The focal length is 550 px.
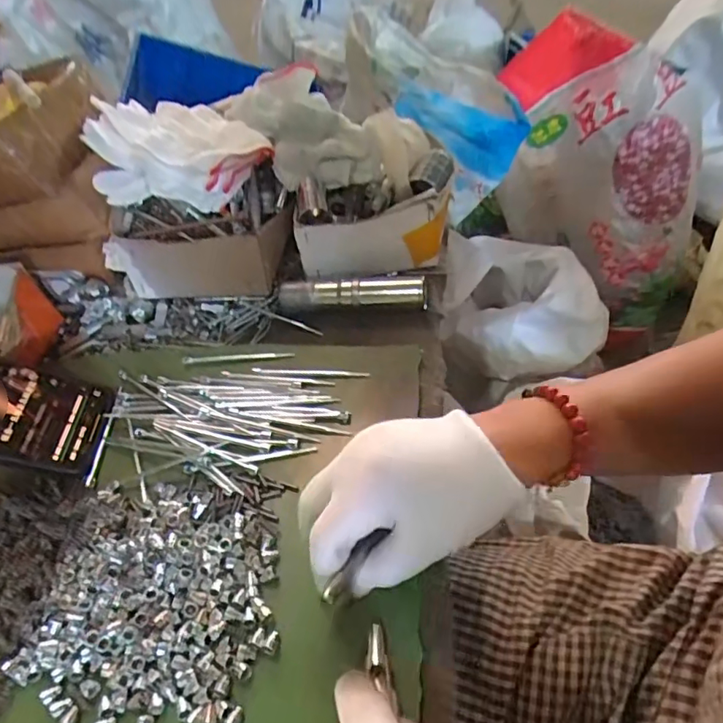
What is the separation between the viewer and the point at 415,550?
275 mm

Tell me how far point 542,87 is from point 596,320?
399 mm

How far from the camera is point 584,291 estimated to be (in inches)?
33.51

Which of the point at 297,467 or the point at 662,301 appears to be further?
the point at 662,301

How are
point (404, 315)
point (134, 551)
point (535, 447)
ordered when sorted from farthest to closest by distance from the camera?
point (404, 315) → point (134, 551) → point (535, 447)

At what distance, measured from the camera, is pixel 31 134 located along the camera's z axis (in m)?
0.424

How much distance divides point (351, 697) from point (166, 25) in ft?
5.060

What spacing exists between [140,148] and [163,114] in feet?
0.232

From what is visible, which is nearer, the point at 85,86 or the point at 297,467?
the point at 297,467

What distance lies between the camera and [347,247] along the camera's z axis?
45.9 centimetres

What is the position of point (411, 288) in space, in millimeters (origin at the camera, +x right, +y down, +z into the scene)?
(40, -59, 439)

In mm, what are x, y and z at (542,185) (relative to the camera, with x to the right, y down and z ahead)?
(337, -328, 1013)

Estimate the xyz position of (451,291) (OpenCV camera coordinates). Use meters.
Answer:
(0.121, -0.093, 0.731)

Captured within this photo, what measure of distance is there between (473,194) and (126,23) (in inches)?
41.43

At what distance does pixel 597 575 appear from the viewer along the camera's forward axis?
41.7cm

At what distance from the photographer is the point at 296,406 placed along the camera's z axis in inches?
15.36

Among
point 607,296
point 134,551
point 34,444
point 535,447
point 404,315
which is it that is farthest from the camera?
point 607,296

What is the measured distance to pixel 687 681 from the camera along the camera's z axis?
0.310 m

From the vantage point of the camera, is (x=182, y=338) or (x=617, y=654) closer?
(x=617, y=654)

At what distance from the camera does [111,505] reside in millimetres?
353

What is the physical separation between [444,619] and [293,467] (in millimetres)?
171

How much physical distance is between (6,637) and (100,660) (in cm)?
5.8

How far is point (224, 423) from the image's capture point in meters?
0.383
